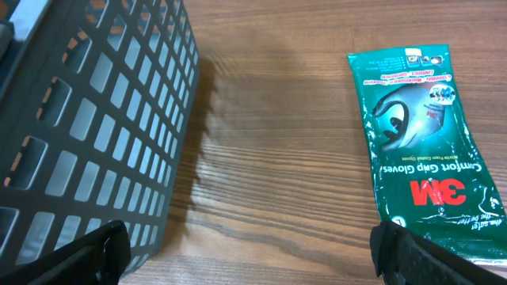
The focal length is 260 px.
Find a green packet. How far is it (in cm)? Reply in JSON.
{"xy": [425, 142], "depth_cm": 32.5}
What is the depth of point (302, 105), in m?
0.387
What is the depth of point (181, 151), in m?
0.388
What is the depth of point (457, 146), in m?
0.319
